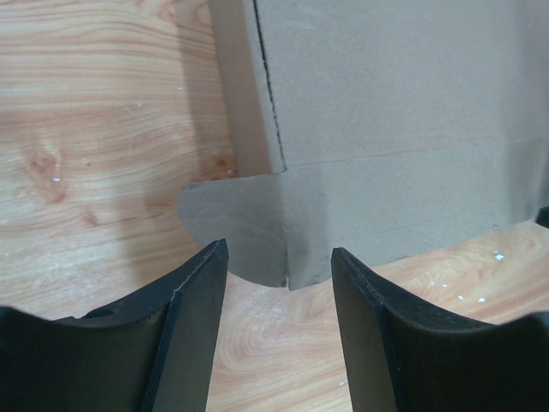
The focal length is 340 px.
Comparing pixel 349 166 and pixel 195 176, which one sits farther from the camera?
pixel 195 176

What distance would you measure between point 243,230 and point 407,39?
0.469 ft

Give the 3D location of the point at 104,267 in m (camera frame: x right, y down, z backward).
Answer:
(-0.095, 0.031, -0.179)

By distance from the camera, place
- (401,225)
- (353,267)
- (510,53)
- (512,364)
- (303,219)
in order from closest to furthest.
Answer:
(512,364) < (353,267) < (303,219) < (401,225) < (510,53)

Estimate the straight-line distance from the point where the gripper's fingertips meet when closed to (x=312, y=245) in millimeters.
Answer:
19

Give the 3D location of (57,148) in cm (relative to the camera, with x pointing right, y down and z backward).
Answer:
(-11.6, -3.1, -17.3)

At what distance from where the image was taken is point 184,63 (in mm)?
200

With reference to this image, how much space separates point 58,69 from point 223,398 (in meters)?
0.21

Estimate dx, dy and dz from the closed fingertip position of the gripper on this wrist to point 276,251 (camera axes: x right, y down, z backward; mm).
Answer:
(-1, 1, -4)

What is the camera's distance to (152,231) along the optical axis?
0.19 metres

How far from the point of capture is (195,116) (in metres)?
0.20

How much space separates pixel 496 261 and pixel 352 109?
22.4 cm

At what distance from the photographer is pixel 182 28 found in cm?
20.0

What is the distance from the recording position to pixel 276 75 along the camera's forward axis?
0.512 ft

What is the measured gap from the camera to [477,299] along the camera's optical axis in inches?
11.26

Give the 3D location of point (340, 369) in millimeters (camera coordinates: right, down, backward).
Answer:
(42, 112, -232)

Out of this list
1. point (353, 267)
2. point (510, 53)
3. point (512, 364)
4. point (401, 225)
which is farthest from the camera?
point (510, 53)

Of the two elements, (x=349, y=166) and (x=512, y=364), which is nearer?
(x=512, y=364)

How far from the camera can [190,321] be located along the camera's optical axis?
91 mm

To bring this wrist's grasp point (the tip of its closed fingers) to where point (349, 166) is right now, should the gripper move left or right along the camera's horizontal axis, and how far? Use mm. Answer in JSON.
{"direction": "right", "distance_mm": 36}

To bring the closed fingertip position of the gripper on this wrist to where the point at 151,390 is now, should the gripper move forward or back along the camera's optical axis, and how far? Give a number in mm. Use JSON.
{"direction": "back", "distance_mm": 81}

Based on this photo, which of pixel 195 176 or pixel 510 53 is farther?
pixel 510 53

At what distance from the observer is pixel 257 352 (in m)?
0.21

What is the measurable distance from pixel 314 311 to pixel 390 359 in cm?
16.3

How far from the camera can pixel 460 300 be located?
0.914 feet

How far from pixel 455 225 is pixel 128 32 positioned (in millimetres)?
224

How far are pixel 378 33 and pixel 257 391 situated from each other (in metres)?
0.22
